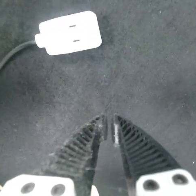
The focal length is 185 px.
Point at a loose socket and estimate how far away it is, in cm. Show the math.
Position in the image: (69, 33)
Endpoints: (37, 41), (99, 27)
Size in the image = √((99 - 37)² + (41 - 27)²) = 64 px
Physical size ≈ 5.6 cm
Depth = focal length · physical size / size in the image = 185 · 5.6 / 64 = 16.2 cm
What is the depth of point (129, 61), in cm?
18.8
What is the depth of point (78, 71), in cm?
18.7
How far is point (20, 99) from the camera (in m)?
0.191
